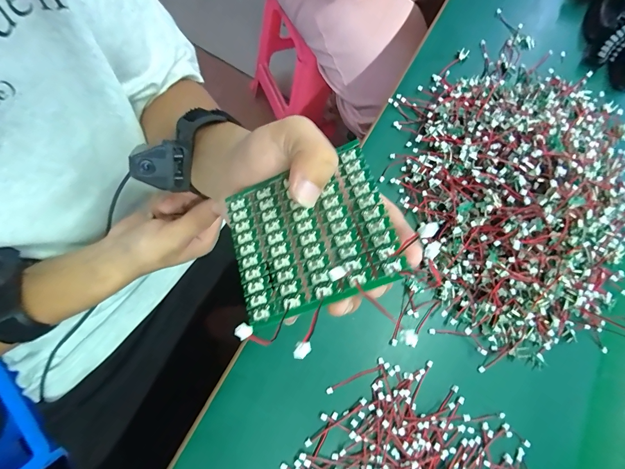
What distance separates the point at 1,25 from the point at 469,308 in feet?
1.308

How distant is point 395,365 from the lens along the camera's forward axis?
0.270 meters

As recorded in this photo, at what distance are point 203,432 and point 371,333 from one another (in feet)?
0.520

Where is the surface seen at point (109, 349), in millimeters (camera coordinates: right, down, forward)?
(-245, 138, 378)

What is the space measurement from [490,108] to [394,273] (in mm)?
270

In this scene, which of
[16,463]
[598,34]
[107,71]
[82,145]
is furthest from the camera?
[16,463]

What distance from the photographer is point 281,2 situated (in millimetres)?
655

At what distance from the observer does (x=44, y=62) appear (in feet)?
0.727

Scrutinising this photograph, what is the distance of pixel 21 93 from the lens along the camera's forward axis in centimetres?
21.6

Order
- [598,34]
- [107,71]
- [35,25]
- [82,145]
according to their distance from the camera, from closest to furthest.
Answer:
[35,25] < [107,71] < [82,145] < [598,34]

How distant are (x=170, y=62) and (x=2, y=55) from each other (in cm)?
12.4

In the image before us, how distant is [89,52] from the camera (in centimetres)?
23.0

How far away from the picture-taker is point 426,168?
31.6cm

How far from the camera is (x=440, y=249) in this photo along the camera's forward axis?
11.71 inches

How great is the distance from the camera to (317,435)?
0.249 metres

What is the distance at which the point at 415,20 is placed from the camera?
23.29 inches

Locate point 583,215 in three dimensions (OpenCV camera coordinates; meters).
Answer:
(0.225, -0.016, 0.260)

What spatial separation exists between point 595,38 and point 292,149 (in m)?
0.506

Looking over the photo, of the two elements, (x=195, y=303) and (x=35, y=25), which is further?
(x=195, y=303)

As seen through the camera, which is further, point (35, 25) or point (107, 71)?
point (107, 71)

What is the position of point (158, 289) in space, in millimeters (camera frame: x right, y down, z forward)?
(-194, 69, 394)

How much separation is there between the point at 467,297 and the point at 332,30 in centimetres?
49.9
